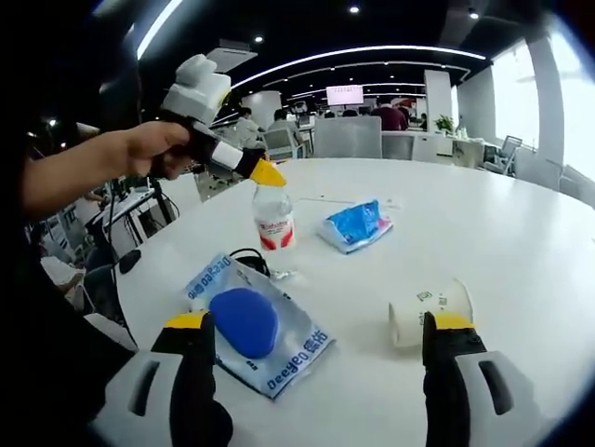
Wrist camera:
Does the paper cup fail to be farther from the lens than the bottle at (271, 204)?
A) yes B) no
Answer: A
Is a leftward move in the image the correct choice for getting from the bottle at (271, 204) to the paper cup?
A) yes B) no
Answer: B
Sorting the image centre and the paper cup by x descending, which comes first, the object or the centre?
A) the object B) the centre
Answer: A
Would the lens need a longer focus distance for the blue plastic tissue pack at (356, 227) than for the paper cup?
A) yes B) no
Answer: A
